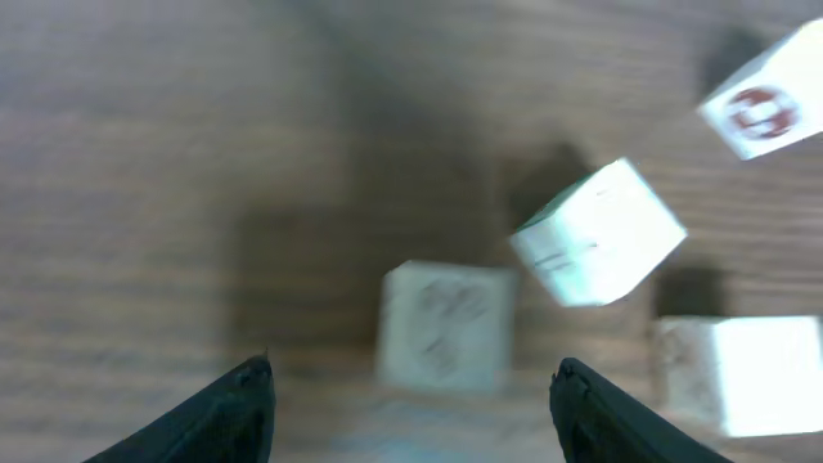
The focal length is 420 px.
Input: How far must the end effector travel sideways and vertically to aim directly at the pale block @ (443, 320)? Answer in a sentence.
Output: That's 0.008 m to the right and 0.003 m up.
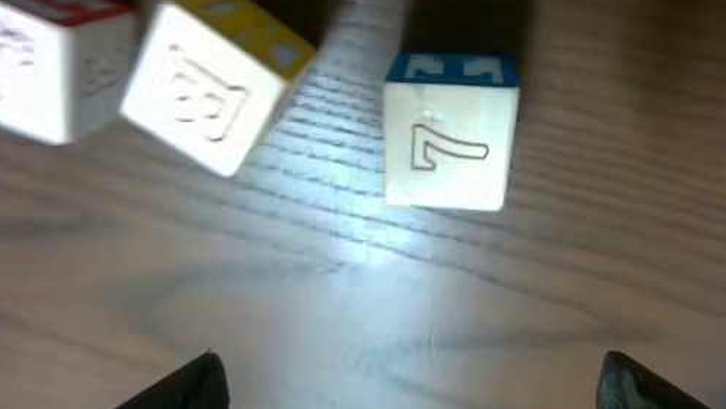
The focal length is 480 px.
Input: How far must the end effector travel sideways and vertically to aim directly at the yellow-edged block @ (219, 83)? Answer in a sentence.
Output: That's 0.041 m to the left and 0.055 m up.
